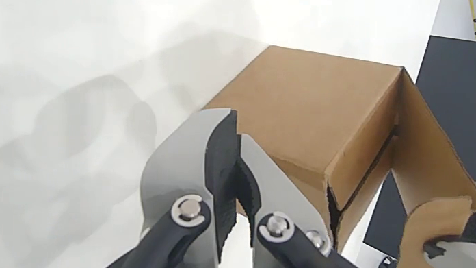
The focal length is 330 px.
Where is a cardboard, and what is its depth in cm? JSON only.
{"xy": [336, 122], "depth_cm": 14.9}
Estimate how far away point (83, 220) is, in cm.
14.3
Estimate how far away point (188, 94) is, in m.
0.169
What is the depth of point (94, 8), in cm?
12.0
